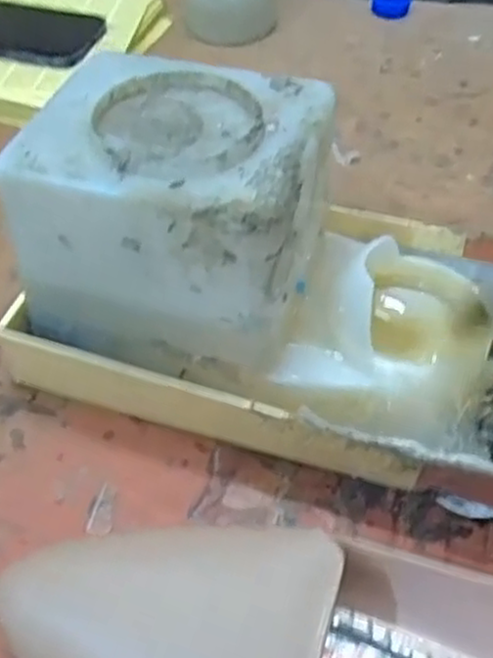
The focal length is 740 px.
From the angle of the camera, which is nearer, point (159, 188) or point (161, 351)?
point (159, 188)

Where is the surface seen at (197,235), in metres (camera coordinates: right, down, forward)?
(-0.018, -0.033, 0.264)

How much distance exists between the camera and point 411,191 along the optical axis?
1.505 feet

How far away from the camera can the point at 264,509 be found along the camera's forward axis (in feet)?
1.023

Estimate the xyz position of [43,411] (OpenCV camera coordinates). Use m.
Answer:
(-0.095, 0.038, 0.340)

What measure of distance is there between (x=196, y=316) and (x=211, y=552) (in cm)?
9.3

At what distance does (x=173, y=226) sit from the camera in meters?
0.264

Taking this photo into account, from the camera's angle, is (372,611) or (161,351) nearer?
(372,611)

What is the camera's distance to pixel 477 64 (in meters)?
0.552

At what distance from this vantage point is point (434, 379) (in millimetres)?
306

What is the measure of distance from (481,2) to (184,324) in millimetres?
460

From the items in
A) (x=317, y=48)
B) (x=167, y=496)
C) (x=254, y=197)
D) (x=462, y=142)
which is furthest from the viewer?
(x=317, y=48)

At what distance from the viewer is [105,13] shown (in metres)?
0.561

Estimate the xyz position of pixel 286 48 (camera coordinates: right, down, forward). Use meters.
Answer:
(0.029, -0.212, 0.573)

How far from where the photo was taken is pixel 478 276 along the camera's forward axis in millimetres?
377

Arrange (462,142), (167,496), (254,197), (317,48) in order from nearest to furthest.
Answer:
(254,197) < (167,496) < (462,142) < (317,48)

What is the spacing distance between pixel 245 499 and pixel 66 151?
0.159 metres

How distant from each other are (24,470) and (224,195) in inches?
6.03

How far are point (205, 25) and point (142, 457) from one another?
0.381 metres

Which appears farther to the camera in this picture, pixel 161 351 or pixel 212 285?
pixel 161 351

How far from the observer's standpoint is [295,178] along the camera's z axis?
275 mm

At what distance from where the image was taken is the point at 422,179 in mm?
465
